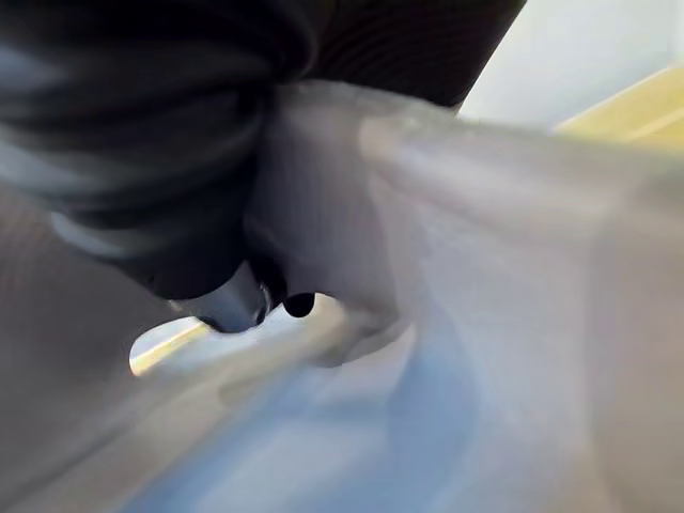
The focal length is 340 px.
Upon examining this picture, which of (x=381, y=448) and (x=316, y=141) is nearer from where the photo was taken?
(x=316, y=141)

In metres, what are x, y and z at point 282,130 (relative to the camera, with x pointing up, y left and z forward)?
(0.034, 0.010, 0.080)

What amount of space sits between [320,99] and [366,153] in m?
0.016

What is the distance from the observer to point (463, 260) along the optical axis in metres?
0.092

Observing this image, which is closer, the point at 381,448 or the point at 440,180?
the point at 440,180

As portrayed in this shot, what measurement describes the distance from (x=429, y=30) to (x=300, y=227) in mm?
53

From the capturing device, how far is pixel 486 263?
0.091 metres

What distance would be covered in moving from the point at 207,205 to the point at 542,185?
3.05 inches

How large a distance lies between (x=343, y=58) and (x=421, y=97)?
21 mm

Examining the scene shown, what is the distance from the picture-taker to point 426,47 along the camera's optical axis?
0.064m

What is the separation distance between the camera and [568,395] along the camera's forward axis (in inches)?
3.96

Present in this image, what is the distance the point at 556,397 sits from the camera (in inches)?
4.00

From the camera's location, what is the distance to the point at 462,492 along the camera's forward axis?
0.098 meters

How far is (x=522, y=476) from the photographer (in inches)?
3.82

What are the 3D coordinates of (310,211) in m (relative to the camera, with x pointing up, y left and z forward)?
(0.017, 0.004, 0.092)

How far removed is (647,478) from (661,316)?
44 mm

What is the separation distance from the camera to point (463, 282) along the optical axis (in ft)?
0.313

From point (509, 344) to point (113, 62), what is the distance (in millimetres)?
110

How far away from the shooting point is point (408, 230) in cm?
9.2

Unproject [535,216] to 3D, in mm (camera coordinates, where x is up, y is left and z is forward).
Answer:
(14, -52, 83)
